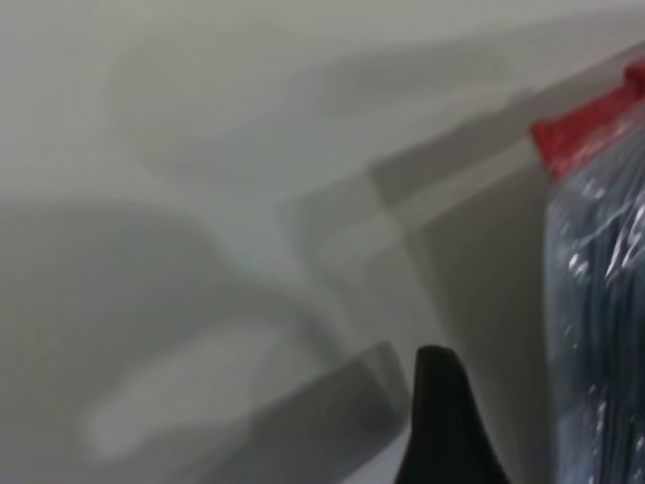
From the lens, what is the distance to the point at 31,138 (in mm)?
112

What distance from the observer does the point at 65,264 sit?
0.112 meters

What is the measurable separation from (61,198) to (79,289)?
17 millimetres

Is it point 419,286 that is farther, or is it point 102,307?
point 419,286

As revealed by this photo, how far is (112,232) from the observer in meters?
0.117

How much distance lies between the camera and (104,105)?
4.71 inches

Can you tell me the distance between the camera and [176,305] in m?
0.119

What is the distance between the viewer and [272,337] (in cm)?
12.9

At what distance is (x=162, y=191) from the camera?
12.4cm

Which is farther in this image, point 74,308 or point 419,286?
point 419,286

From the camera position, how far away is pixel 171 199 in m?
0.124

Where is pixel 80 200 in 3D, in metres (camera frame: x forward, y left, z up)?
(0.115, 0.046, 0.009)

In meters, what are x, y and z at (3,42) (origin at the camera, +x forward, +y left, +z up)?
(0.111, 0.058, 0.037)

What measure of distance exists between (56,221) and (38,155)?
0.040 feet

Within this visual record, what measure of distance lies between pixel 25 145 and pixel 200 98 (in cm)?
3.6

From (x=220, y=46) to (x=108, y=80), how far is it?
0.026 meters

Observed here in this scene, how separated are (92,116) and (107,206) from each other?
17 mm

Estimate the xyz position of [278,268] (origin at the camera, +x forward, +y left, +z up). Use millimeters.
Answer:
(131, 11, -4)

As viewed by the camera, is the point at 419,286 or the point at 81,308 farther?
the point at 419,286

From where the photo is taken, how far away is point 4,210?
108 millimetres
